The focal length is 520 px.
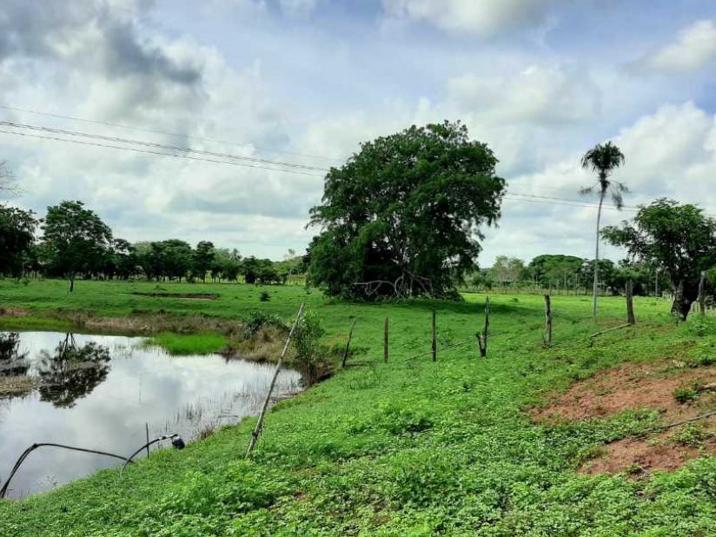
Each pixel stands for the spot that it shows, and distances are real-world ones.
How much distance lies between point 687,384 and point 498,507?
658 cm

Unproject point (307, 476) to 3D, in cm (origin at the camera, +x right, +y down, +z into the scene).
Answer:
(-101, 411, 1036)

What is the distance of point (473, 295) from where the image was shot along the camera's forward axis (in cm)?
7350

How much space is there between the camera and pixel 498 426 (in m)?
11.7

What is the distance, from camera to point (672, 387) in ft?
39.3

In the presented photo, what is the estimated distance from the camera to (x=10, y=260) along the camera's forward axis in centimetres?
5722

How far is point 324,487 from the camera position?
369 inches

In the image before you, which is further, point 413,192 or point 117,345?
point 413,192

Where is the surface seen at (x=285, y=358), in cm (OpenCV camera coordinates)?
(-416, 514, 2978)

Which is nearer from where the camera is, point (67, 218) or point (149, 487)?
point (149, 487)

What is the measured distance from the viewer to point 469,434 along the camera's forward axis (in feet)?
37.1

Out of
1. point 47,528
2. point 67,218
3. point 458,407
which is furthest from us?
point 67,218

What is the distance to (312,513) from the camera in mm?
8434

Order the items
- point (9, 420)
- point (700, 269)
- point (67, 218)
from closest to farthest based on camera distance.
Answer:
point (9, 420) < point (700, 269) < point (67, 218)

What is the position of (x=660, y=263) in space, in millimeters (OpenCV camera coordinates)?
(19208, -322, 33225)

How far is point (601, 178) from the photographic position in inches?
1457

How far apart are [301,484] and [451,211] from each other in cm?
3959

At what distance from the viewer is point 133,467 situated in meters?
13.5

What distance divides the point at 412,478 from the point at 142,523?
15.1ft

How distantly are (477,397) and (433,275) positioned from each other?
116ft

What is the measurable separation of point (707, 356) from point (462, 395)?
618cm

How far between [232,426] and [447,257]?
111 ft
